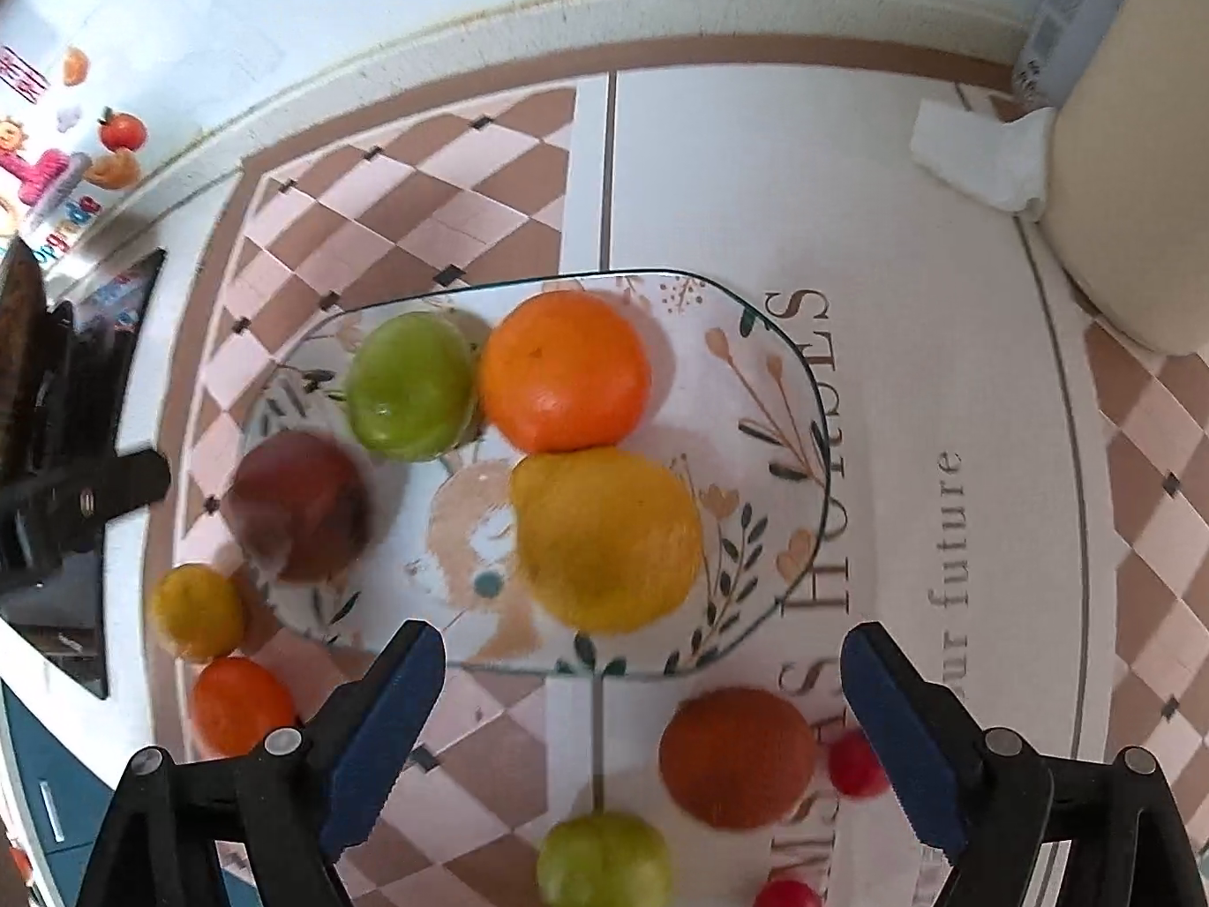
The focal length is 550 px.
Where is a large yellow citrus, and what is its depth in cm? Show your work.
Position in the image: (605, 537)
Endpoints: (598, 447), (618, 634)
Size in the image = √((618 - 598)² + (634 - 447)²) = 188 px
Real size ≈ 5.9 cm
Depth = focal length · real size / size in the image = 550 · 5.9 / 188 = 17.3 cm
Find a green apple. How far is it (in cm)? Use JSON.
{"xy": [409, 386], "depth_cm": 18.6}
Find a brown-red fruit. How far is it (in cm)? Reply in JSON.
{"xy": [737, 757], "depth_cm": 15.5}
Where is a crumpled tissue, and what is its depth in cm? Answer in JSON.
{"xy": [980, 153], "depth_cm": 21.9}
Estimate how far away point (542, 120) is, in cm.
27.2
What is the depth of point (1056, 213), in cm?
19.5
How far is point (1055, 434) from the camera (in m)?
0.20
